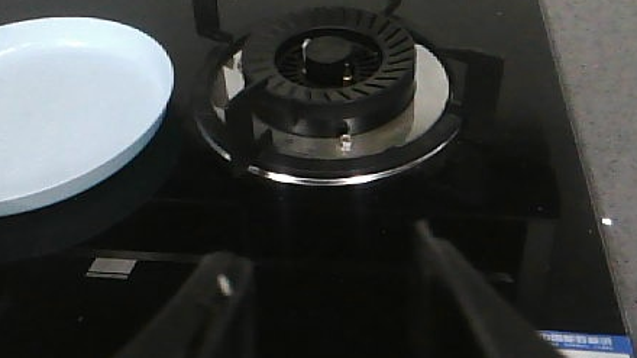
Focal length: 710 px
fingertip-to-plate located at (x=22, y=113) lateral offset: 192 millimetres left.
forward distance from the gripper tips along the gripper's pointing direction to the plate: 325 millimetres.
